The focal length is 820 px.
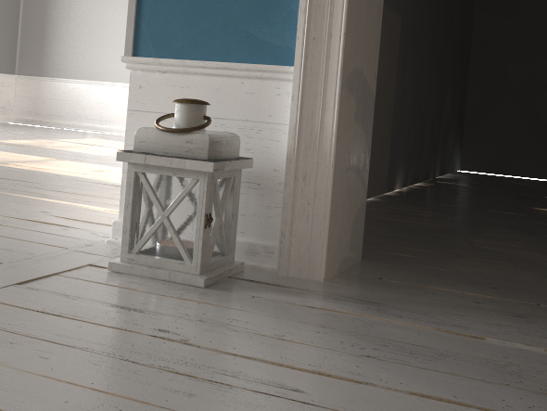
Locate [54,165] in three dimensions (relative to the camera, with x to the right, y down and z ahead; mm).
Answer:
(-1350, -242, 4978)

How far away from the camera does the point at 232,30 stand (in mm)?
2406

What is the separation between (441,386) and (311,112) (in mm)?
980

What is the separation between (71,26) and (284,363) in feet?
28.4

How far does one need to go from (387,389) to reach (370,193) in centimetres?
323

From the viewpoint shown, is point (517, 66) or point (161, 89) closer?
point (161, 89)

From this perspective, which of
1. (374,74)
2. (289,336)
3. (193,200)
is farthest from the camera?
(374,74)

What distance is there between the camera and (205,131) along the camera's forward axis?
2247 millimetres

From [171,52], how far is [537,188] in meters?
4.77

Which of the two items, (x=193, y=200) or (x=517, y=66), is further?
(x=517, y=66)

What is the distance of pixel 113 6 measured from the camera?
931 cm

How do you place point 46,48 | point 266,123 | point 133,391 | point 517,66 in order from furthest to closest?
point 46,48 > point 517,66 > point 266,123 > point 133,391

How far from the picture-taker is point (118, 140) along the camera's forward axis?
8154mm

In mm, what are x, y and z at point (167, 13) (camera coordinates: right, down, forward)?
(-327, -591, 2475)

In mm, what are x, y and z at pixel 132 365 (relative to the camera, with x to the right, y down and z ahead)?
(-253, 283, 1486)

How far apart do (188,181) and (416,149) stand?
393cm

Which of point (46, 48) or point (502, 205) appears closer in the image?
point (502, 205)

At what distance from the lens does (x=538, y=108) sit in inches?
308

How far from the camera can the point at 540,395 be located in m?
1.55

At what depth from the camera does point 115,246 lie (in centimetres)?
255

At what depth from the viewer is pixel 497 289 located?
247cm

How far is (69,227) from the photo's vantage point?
2.82 m

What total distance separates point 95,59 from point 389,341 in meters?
8.25
